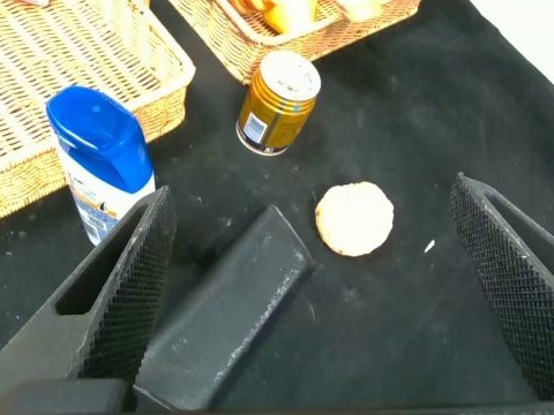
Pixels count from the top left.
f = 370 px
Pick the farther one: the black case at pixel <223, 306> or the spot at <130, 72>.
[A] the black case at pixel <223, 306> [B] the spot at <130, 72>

B

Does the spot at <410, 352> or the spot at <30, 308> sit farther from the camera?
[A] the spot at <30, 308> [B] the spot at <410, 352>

B

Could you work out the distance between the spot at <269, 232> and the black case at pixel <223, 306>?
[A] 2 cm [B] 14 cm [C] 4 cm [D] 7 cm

D

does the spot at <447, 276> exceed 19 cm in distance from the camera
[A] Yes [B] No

A

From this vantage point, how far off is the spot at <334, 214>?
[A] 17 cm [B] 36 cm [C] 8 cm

B

